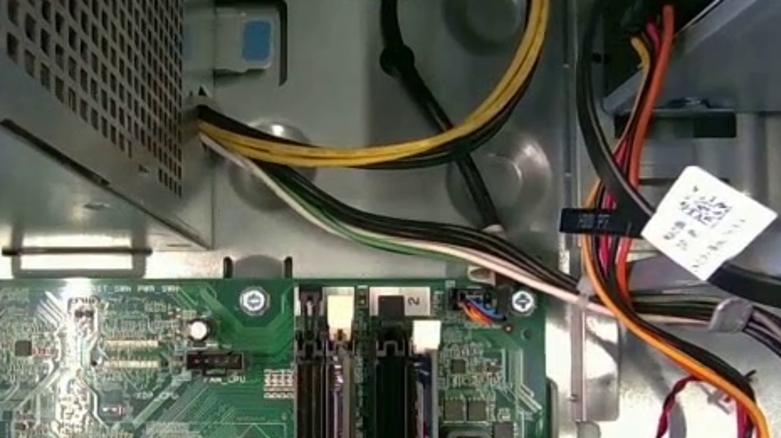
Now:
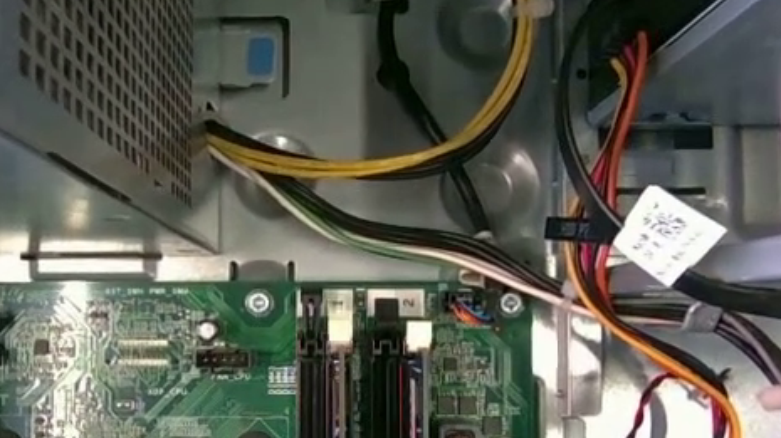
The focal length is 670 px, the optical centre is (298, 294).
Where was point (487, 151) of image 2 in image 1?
[498, 140]
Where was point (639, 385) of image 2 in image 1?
[657, 388]
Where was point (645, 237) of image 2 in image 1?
[680, 225]
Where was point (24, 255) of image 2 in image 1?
[6, 251]
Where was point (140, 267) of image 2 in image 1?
[128, 263]
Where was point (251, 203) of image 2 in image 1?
[246, 195]
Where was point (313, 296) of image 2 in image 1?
[312, 293]
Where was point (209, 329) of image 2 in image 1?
[200, 329]
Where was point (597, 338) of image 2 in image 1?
[613, 338]
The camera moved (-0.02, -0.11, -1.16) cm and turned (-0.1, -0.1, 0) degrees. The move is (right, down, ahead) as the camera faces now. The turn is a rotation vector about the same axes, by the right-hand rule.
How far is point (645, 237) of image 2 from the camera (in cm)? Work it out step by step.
In image 1: (680, 225)
Lens distortion: small
With the camera's turn undone = (680, 225) rotated by (0.1, 0.1, 0) degrees = (682, 224)
Parallax in x = 682 − 645 = 37 px
Pixels from centre = 682 − 298 = 384 px
Depth = (focal length × move right − pixels from centre × move ahead) ÷ parallax = (670 × (-0.02) − 384 × (-1.16)) ÷ 37 = (-13.4 − (-445.44)) ÷ 37 = 432.04 ÷ 37 = 11.7 cm
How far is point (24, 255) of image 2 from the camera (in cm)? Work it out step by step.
In image 1: (6, 251)
Lens distortion: small
With the camera's turn undone = (6, 251) rotated by (0.1, 0.1, 0) degrees = (7, 250)
Parallax in x = 7 − 24 = -17 px
Pixels from centre = 7 − 298 = -291 px
Depth = (focal length × move right − pixels from centre × move ahead) ÷ parallax = (670 × (-0.02) − (-291) × (-1.16)) ÷ (-17) = (-13.4 − 337.56) ÷ (-17) = -350.96 ÷ (-17) = 20.6 cm
